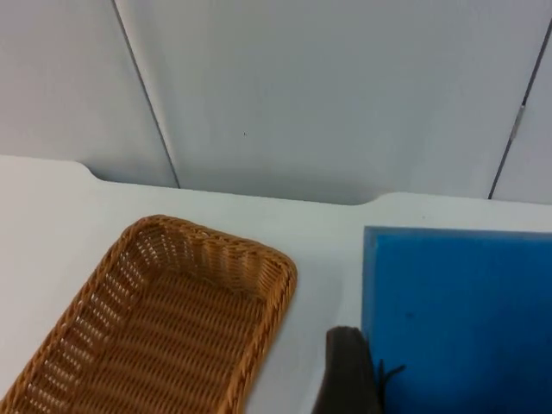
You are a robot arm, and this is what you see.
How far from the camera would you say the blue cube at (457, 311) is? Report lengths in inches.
Roughly 3.9 in.

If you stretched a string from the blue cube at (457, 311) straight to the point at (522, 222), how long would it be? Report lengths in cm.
Best guess: 55.9 cm.

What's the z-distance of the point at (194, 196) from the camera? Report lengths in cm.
Looks like 67.0 cm.

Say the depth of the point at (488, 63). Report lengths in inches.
Somewhere near 19.0 in.

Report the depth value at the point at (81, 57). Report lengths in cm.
The depth is 57.7 cm.

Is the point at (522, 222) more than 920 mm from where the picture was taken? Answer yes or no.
no

